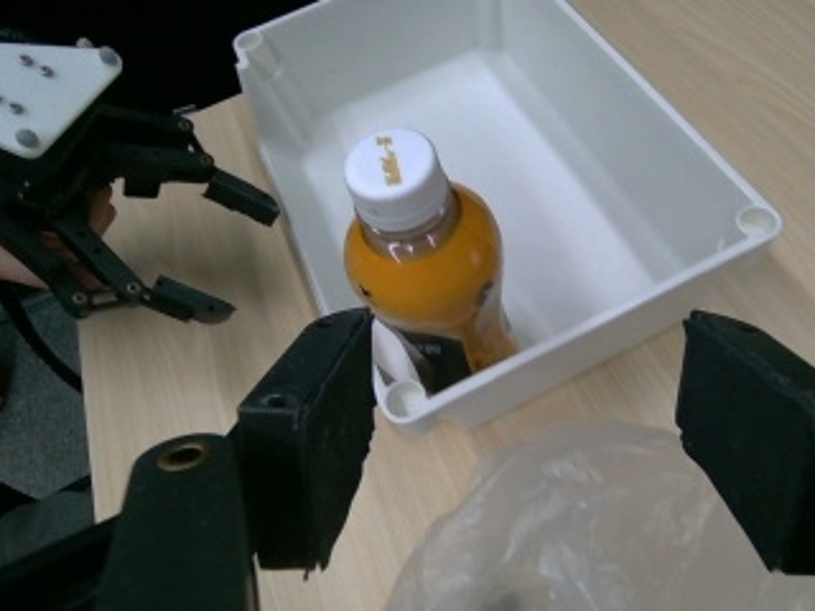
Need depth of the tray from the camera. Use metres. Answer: About 0.35 m
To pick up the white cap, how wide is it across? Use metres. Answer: About 0.03 m
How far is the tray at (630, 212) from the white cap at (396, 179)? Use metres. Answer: About 0.22 m
